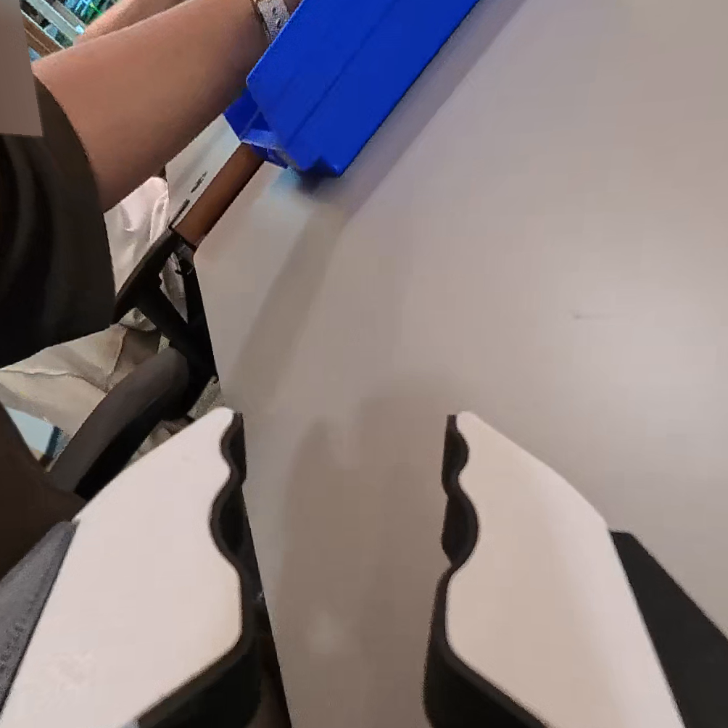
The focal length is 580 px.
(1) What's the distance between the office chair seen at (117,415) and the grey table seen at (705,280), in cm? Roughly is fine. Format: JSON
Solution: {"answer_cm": 39}
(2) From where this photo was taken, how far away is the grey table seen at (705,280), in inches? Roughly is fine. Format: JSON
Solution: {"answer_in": 8}
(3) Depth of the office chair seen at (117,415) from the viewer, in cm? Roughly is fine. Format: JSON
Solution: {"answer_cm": 44}
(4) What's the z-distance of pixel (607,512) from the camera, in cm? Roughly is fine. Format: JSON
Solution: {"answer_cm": 17}
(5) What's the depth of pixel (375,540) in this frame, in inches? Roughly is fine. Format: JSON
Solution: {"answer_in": 9}
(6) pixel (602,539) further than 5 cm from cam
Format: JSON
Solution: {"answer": true}
